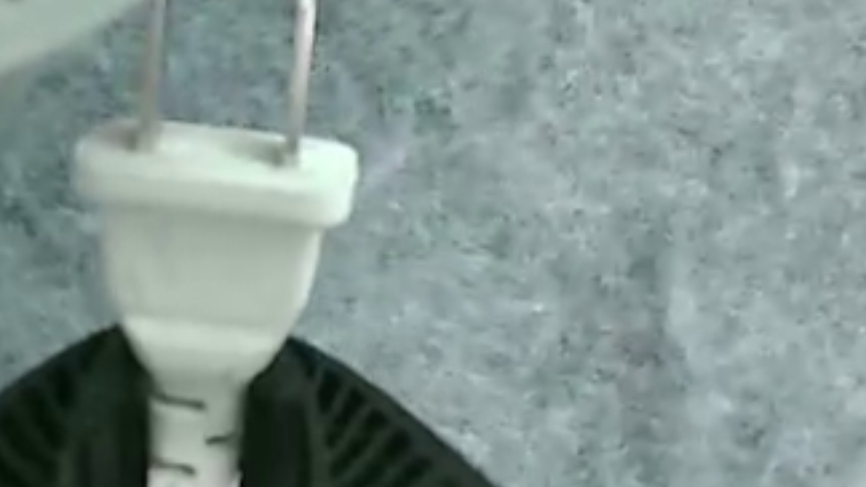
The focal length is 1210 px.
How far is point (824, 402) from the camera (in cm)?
20.0
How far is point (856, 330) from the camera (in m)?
0.203
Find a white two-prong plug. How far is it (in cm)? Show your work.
Location: (217, 215)
Opposite edges: (105, 280), (322, 233)
Apparent size = sqrt((322 - 105)^2 + (280 - 233)^2) = 222 px
Physical size ≈ 2.2 cm
Depth = focal length * physical size / apparent size = 1210 * 2.2 / 222 = 12.0 cm
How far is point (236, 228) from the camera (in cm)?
11.8
